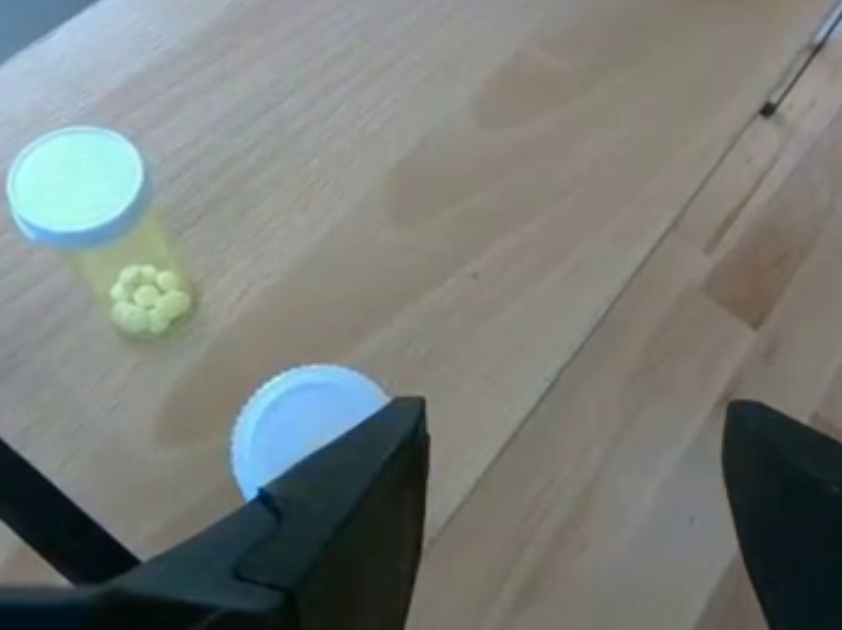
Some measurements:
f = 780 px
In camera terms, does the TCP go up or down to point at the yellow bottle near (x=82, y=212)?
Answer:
up
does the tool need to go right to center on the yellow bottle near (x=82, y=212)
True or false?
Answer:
False
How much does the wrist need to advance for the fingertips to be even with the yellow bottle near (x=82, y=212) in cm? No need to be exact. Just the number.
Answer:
6
